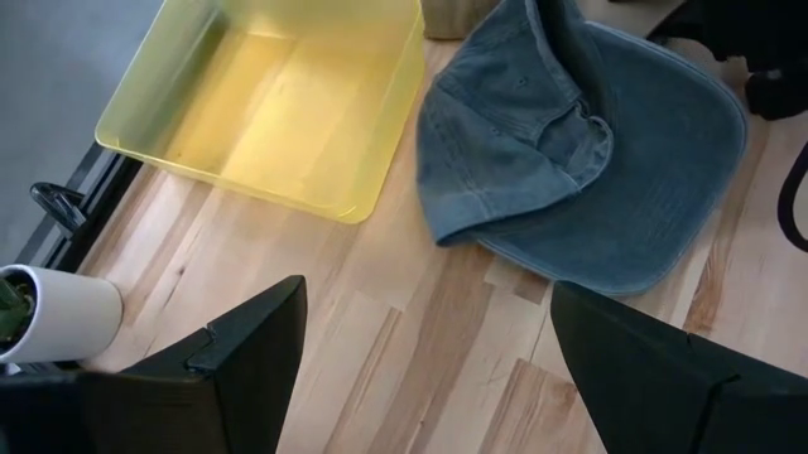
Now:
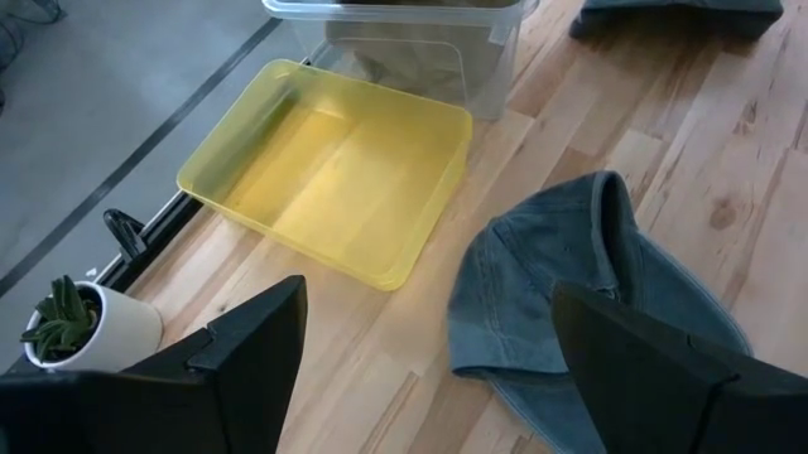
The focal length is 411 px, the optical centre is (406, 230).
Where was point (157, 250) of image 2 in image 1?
[101, 219]
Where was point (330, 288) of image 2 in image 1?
[292, 230]
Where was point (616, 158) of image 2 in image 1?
hidden
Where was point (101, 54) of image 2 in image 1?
[44, 30]
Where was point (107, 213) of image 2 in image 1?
[34, 188]
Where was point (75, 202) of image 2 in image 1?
hidden
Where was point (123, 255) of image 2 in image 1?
[62, 231]
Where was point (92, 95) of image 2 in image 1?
[46, 76]
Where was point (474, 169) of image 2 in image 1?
[437, 69]
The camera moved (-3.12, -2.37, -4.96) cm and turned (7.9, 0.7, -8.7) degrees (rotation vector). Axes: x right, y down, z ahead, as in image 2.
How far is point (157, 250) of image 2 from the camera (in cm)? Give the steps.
In image 1: (101, 219)
Lens distortion: small
Without the rotation = (101, 219) rotated by (-7.9, -0.7, 8.7) degrees = (95, 229)
Disparity in x = 95 − 157 = -62 px
Pixels from centre = 95 − 406 = -311 px
Depth = (focal length × move right − pixels from centre × move ahead) ÷ disparity = (411 × (-3.12) − (-311) × (-4.96)) ÷ (-62) = (-1282.32 − 1542.56) ÷ (-62) = -2824.88 ÷ (-62) = 45.6 cm
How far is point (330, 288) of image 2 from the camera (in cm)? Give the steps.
In image 1: (292, 230)
Lens distortion: small
Without the rotation = (292, 230) rotated by (-7.9, -0.7, 8.7) degrees = (283, 269)
Disparity in x = 283 − 330 = -47 px
Pixels from centre = 283 − 406 = -123 px
Depth = (focal length × move right − pixels from centre × move ahead) ÷ disparity = (411 × (-3.12) − (-123) × (-4.96)) ÷ (-47) = (-1282.32 − 610.08) ÷ (-47) = -1892.4 ÷ (-47) = 40.3 cm
